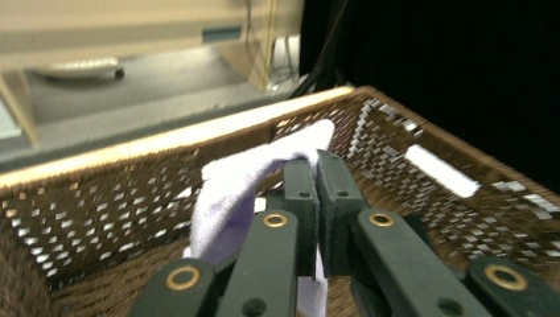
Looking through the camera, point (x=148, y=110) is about 60 inches away.
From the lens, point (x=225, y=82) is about 72 inches away.
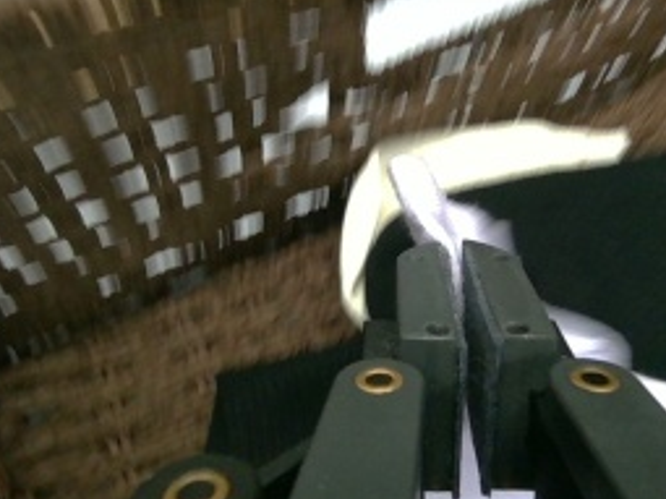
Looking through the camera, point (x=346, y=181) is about 8 inches away.
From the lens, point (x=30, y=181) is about 6 inches away.
